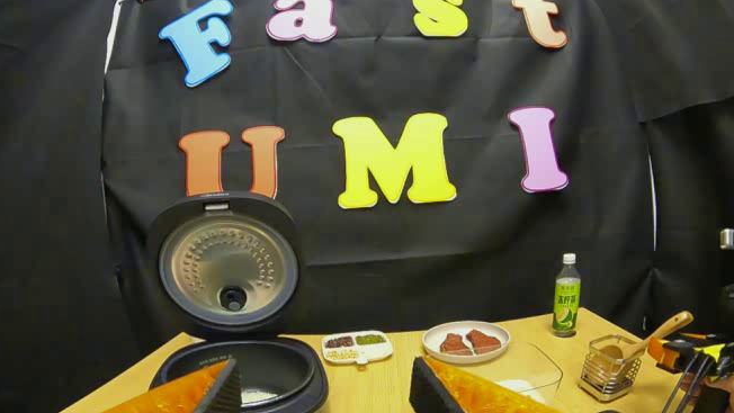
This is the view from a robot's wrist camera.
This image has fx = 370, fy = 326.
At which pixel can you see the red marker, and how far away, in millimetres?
I can't see the red marker here.

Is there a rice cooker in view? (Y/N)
Y

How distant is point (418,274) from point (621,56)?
Approx. 1169 mm

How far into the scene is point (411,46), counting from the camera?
Approx. 1011 mm

